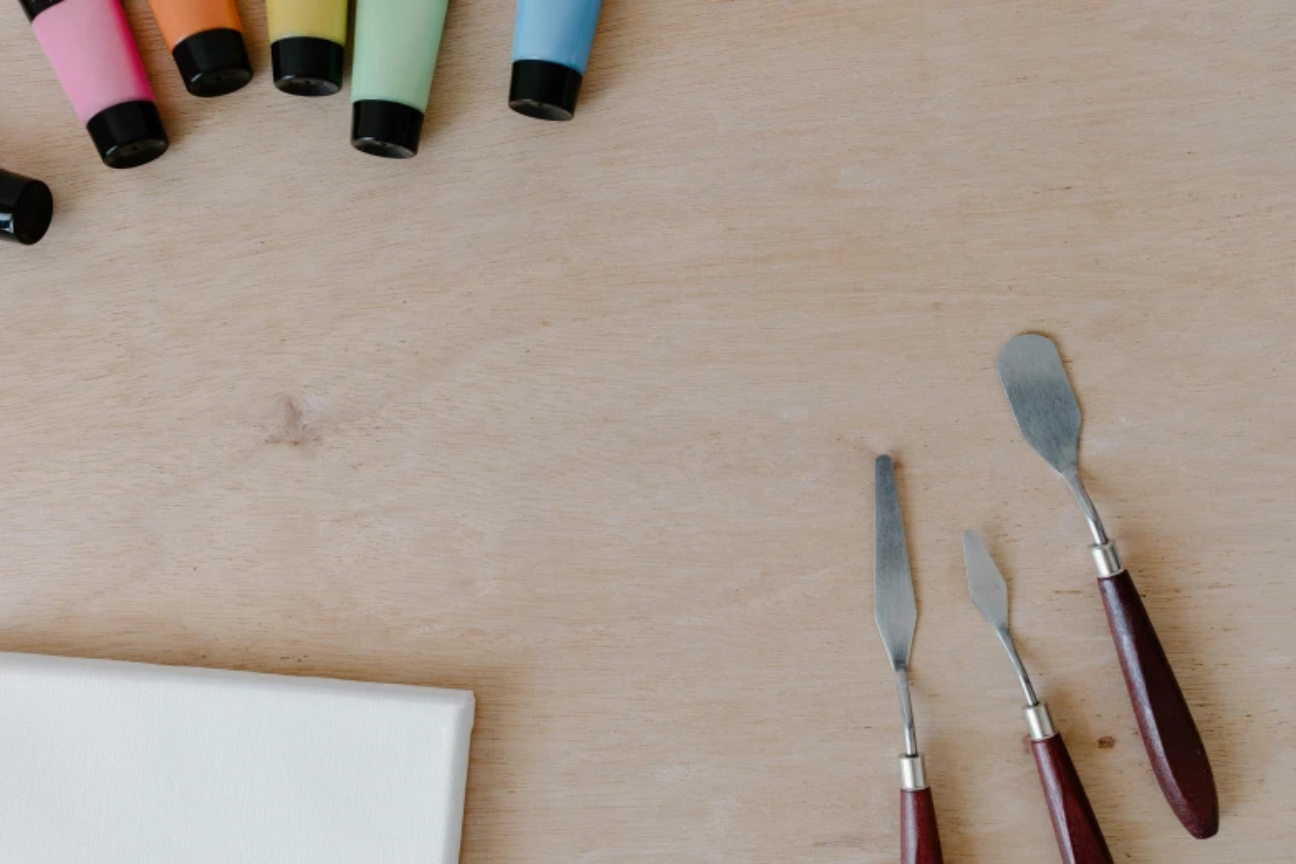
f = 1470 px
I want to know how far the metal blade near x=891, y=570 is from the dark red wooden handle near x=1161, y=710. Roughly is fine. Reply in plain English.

The distance separating the metal blade near x=891, y=570 and the dark red wooden handle near x=1161, y=710 is roughly 10 centimetres.

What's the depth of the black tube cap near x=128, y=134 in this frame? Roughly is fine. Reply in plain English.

In this image, the depth of the black tube cap near x=128, y=134 is roughly 54 centimetres.

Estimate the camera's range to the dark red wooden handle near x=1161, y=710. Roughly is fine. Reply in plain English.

In camera coordinates, the dark red wooden handle near x=1161, y=710 has a depth of 51 centimetres.

